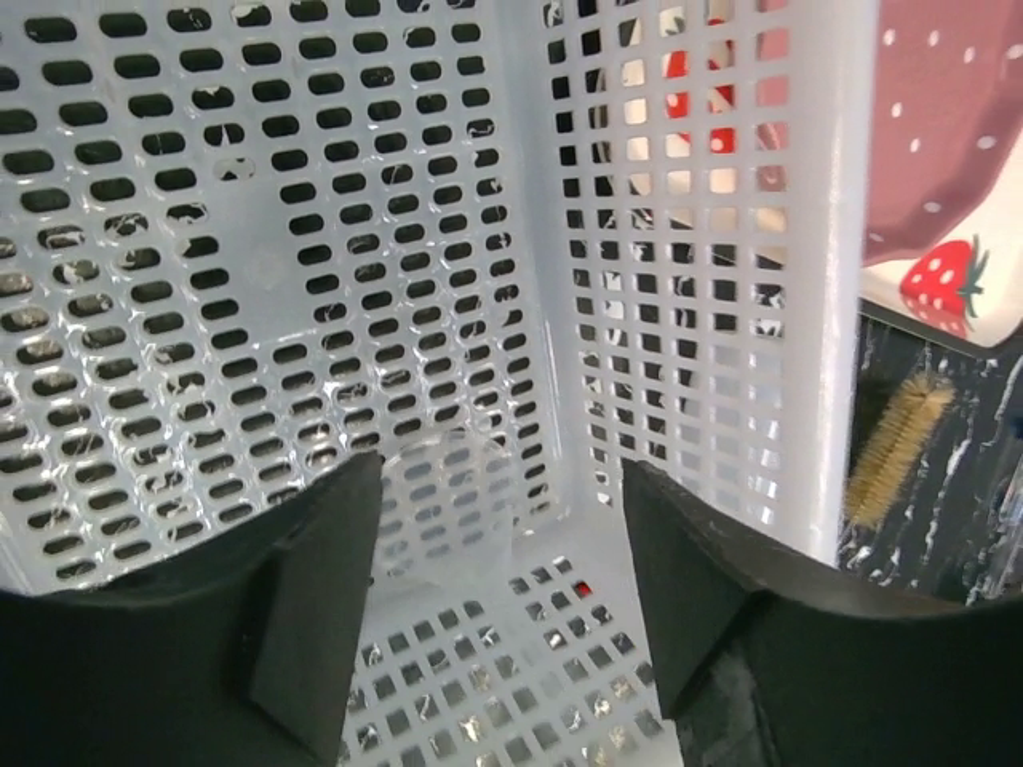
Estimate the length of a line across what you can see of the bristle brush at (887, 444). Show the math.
Real size ≈ 3.0 cm
Edge pixels: (870, 435), (916, 461)
Size in pixels = √((916 − 870)² + (461 − 435)²) = 53 px
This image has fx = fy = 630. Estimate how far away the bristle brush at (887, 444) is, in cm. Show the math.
Depth = focal length × real size / size in pixels = 630 × 3.0 / 53 = 35.7 cm
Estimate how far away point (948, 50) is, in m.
0.286
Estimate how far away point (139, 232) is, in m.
0.172
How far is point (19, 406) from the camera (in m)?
0.171
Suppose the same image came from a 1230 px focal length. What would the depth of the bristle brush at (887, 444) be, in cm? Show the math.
Depth = focal length × real size / size in pixels = 1230 × 3.0 / 53 = 69.6 cm
